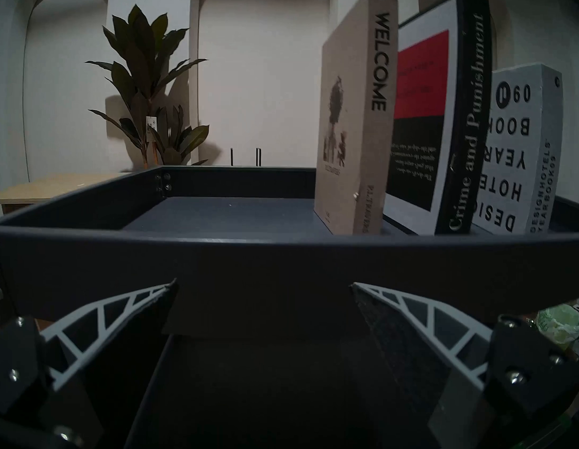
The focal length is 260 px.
Looking at the surface at (207, 97) and the surface at (511, 167), the camera sits closer to the surface at (511, 167).
The surface at (196, 83) lies at a distance from the surface at (30, 95) of about 1.23 m.
The Euclidean distance from the surface at (511, 167) to the surface at (267, 159) measures 1.47 m.
The distance between the lens and the surface at (173, 40) is 1.07 m.
The surface at (441, 128) sits 0.26 m from the camera.
The surface at (30, 95) sits 1.31 m from the camera.
Taking depth into account, the surface at (173, 40) and the surface at (207, 97) are 0.45 m apart.
